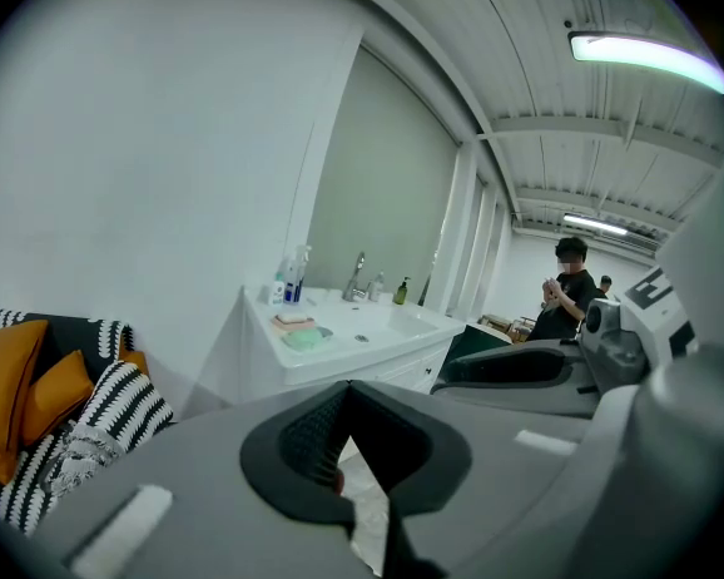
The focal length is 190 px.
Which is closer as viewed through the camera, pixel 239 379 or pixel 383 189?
pixel 239 379

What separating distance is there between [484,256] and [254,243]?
3.06 meters

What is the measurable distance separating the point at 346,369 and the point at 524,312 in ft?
16.39

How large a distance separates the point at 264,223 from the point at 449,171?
6.778 ft

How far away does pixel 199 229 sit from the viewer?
0.52 m

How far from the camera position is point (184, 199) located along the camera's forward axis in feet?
1.50

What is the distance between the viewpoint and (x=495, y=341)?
153.1 cm

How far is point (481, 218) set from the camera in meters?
2.65

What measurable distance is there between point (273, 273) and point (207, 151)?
21.35 inches

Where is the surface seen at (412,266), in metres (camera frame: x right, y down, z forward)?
(0.477, -0.219, 1.744)

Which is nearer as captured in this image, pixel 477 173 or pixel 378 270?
pixel 378 270

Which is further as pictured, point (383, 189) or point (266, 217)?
point (383, 189)

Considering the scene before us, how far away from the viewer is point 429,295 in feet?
6.74

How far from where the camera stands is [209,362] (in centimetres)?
63.4

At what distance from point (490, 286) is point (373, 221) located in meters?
3.23

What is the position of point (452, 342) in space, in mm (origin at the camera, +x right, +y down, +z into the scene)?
(915, 531, 1768)

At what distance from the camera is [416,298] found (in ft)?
6.47

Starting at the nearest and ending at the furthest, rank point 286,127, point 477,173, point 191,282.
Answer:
point 191,282 < point 286,127 < point 477,173

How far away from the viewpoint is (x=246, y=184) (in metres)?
0.58

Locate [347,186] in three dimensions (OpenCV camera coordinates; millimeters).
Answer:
(-82, -622, 1051)

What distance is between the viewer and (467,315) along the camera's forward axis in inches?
108.86

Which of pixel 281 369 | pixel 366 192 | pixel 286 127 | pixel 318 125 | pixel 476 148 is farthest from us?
pixel 476 148

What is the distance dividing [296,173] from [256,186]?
0.18 meters
